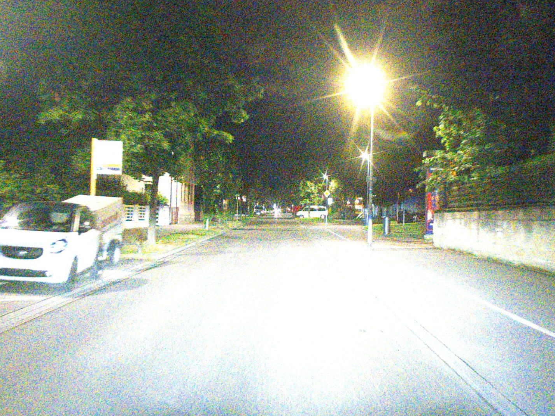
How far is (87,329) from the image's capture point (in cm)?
814

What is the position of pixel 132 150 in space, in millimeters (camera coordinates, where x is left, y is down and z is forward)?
(4376, -1659, 19209)

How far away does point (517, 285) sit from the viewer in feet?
40.3

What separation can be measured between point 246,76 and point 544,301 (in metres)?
15.7

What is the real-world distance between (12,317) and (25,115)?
20.1 m

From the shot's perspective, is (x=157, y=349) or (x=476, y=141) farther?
(x=476, y=141)

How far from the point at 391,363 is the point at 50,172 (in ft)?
66.1

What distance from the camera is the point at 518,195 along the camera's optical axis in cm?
1670

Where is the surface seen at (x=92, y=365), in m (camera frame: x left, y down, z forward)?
(1.81, 1.47, 6.22)

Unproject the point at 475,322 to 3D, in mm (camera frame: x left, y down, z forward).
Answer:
(-2693, 1479, 8433)

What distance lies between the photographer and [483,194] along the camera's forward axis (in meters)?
19.7

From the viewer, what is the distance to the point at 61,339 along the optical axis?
7564 mm

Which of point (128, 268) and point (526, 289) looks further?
point (128, 268)

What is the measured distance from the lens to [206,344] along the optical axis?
284 inches

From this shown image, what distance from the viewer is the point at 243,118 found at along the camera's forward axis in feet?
74.8

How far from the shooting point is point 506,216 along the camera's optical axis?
17.1m

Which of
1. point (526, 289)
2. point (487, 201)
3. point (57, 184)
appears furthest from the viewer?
point (57, 184)

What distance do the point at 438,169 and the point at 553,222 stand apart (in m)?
9.73

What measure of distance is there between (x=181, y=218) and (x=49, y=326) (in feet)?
152

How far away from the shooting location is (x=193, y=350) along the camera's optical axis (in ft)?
22.9

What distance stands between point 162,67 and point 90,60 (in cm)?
231

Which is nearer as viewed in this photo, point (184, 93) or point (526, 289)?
point (526, 289)

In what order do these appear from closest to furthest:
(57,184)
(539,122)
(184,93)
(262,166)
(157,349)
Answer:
1. (157,349)
2. (539,122)
3. (184,93)
4. (57,184)
5. (262,166)
